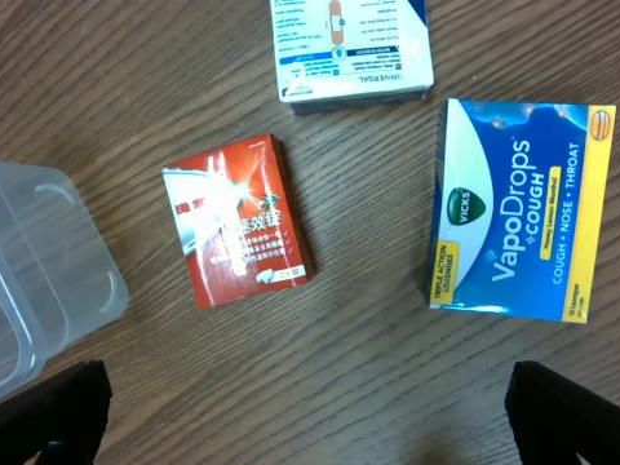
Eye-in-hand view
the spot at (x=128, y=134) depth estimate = 27.6 centimeters
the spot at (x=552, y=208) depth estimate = 21.5 centimeters
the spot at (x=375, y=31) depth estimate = 21.5 centimeters
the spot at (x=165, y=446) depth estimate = 29.3 centimeters
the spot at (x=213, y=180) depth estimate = 23.7 centimeters
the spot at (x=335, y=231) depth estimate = 26.1 centimeters
